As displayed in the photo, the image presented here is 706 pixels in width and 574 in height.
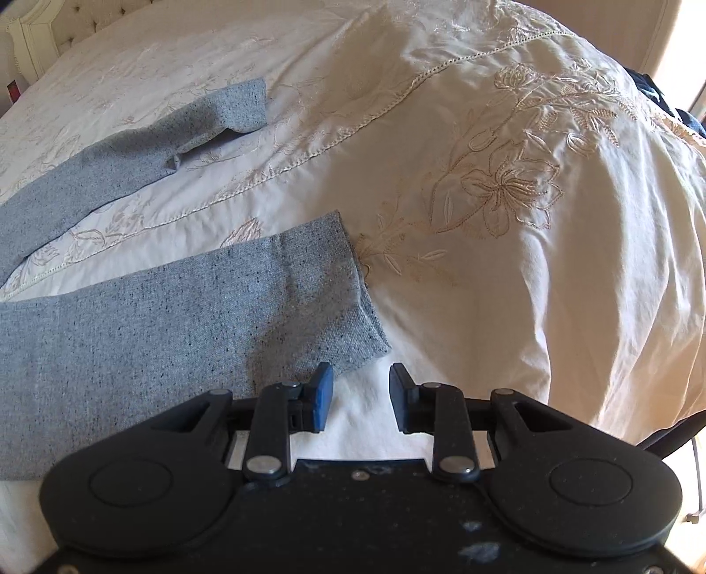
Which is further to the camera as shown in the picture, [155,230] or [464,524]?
[155,230]

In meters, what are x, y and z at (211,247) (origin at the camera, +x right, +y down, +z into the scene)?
(-0.127, -0.037, 0.251)

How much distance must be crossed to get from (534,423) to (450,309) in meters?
0.127

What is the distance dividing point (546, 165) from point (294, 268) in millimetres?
180

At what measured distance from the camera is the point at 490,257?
176 millimetres

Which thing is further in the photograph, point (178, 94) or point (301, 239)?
point (178, 94)

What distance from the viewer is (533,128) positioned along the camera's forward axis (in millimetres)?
162

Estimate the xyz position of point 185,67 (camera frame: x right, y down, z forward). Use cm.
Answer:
(-35.4, -44.4, 46.4)

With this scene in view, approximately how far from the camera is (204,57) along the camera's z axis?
1.599ft

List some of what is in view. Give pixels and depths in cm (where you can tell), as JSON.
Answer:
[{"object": "embroidered bedspread", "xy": [507, 186], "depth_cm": 16.7}, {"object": "headboard", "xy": [39, 35]}]

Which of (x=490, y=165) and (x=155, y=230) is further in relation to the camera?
(x=155, y=230)

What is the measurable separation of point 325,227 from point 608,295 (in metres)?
0.199

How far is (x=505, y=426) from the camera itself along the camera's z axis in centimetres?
7.1

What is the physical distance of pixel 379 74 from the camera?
0.957ft

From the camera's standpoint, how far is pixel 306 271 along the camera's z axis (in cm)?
22.6

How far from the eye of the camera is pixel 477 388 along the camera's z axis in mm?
183

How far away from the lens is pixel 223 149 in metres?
0.320

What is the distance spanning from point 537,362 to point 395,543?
0.153m
